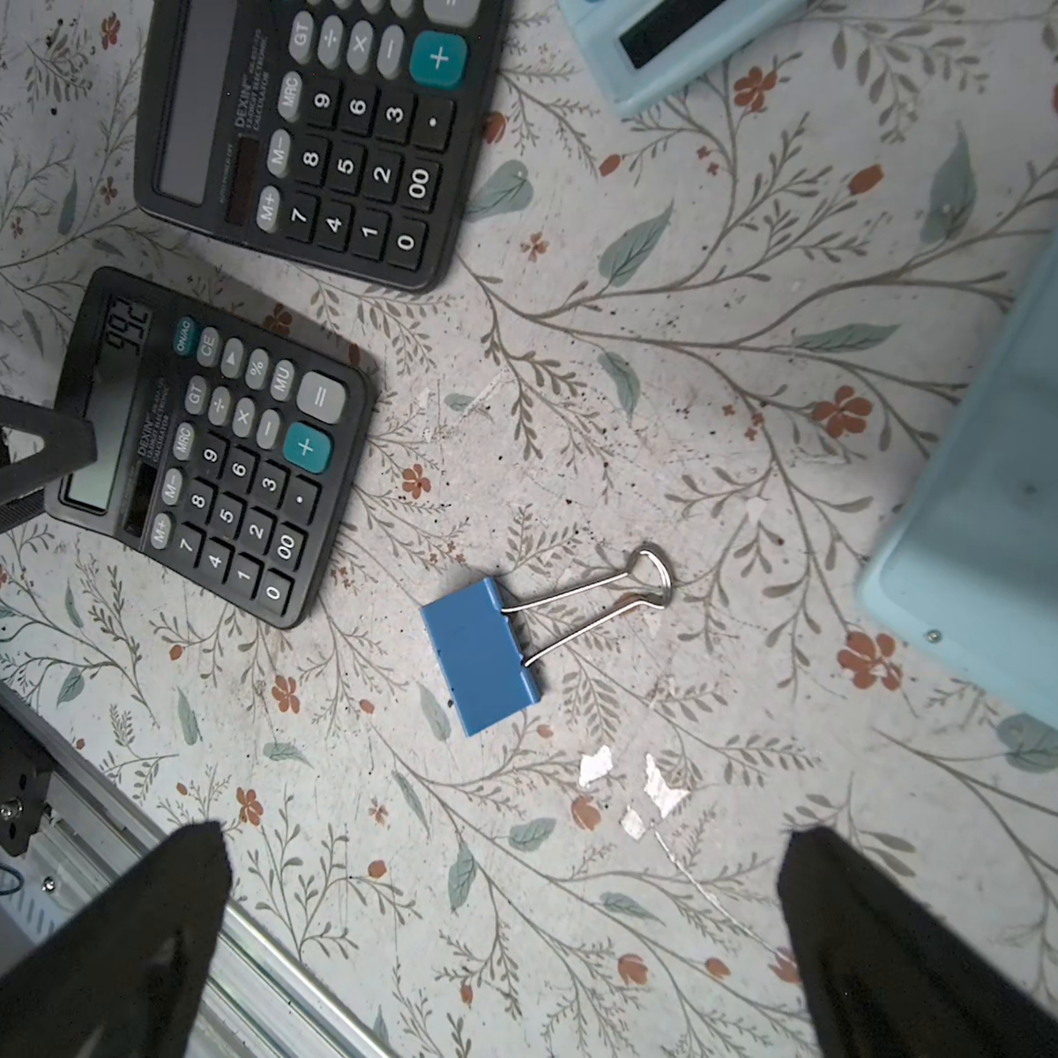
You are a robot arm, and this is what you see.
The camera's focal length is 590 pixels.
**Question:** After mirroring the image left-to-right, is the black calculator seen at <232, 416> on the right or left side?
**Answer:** right

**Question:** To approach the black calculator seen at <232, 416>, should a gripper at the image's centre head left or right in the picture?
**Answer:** left

